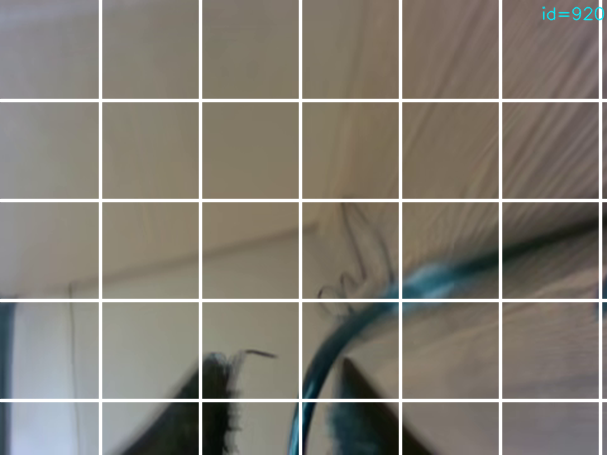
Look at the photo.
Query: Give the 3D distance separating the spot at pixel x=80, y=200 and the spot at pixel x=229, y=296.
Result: ~46 centimetres
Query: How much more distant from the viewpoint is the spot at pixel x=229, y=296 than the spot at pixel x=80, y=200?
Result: ~36 centimetres
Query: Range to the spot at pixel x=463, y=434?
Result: ~59 centimetres
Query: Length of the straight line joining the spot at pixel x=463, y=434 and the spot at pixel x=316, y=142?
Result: ~51 centimetres
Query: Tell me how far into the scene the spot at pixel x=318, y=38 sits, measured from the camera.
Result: ~53 centimetres
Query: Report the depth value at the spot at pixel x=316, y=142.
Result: ~74 centimetres
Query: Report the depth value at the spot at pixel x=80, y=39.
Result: ~42 centimetres
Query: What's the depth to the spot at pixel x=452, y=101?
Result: ~40 centimetres
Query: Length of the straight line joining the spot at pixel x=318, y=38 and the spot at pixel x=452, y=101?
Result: ~21 centimetres
